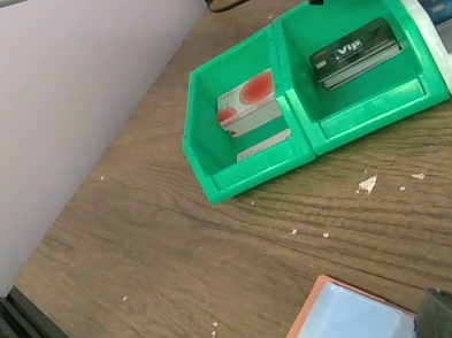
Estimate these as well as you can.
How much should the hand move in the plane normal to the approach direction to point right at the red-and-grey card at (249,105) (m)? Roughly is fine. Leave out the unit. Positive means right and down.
0.05, 0.10
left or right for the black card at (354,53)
right
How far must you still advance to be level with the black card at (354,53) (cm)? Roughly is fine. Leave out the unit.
41
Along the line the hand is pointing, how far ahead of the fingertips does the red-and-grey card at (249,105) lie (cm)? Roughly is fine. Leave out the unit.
43
